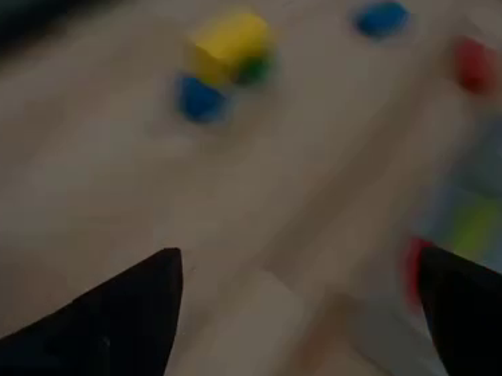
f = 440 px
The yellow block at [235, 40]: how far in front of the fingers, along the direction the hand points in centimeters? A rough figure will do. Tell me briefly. 23 cm from the fingertips.
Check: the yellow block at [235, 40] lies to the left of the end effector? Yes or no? Yes
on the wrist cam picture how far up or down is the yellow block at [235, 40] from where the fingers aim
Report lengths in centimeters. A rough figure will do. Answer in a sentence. Shift 5 cm up to line up.
